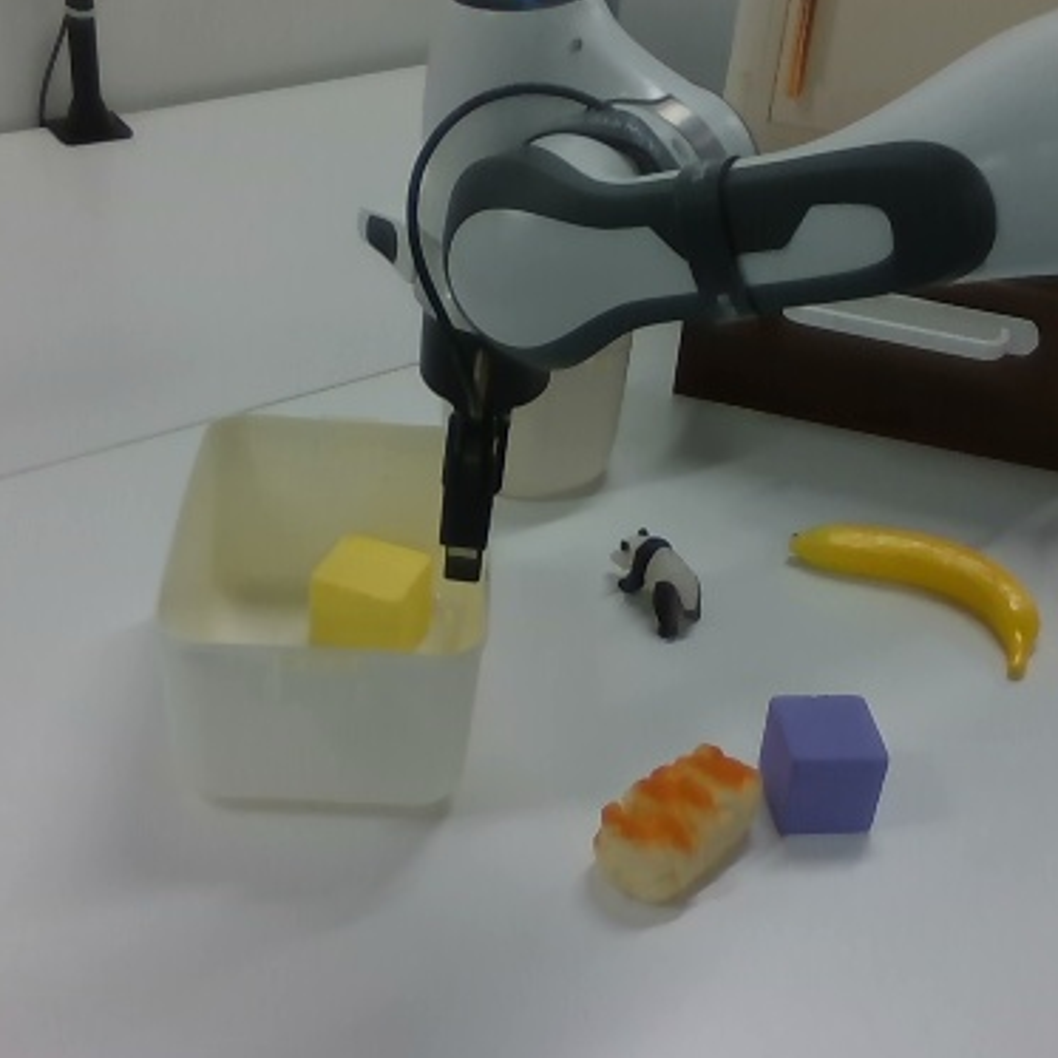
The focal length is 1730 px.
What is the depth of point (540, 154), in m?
0.76
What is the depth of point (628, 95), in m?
0.81
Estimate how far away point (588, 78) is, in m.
0.82
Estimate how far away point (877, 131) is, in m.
0.68
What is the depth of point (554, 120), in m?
0.84
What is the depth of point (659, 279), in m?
0.73
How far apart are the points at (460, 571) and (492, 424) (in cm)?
9.8
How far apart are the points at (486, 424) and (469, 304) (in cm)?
18.7
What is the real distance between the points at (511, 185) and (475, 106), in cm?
10.2
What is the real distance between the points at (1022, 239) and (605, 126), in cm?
21.1
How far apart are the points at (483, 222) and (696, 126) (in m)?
0.12
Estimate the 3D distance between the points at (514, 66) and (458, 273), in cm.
11.7
